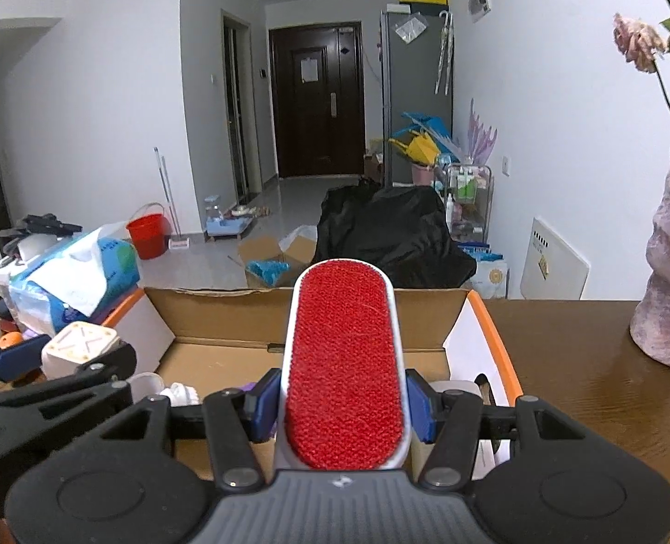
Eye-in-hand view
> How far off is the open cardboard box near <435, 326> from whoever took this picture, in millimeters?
Close to 307 millimeters.
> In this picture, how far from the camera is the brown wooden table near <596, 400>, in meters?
The depth is 0.237 meters.
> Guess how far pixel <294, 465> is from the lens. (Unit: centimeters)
That's 9.8 centimeters.
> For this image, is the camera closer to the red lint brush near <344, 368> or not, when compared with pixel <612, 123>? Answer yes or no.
Yes
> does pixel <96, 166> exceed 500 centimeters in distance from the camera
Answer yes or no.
No
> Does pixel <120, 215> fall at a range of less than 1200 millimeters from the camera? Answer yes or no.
No
